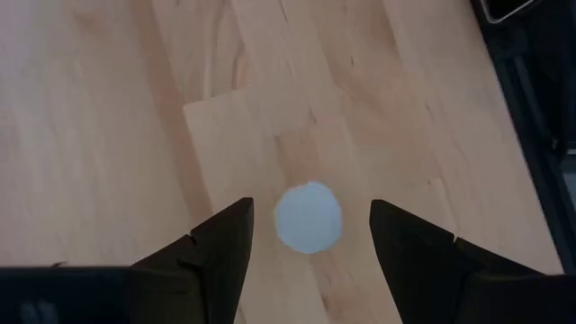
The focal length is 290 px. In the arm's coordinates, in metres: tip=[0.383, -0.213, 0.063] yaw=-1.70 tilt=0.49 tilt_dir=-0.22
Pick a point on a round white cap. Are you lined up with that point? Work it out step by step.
Round white cap: pixel (308, 216)
Where the gripper would land: (314, 214)
Gap right in the image ≈ -0.003 m
Gap up in the image ≈ -0.001 m
Image right, in the arm's axes = (cos(yaw), sin(yaw)) = (cos(-1.70), sin(-1.70)) = (-0.129, -0.992)
Image up, in the arm's axes = (-sin(yaw), cos(yaw)) = (0.992, -0.129)
Move = gap right × image right + gap up × image up = -0.003 × (-0.129, -0.992) + (-0.001) × (0.992, -0.129) = (-0.001, 0.003) m
Target = tip + move = (0.383, -0.213) + (-0.001, 0.003) = (0.382, -0.210) m
Length of the move = √((-0.001)² + 0.003²) = 0.003 m
Lined up (within 0.02 m)? 0.003 < 0.02, so yes
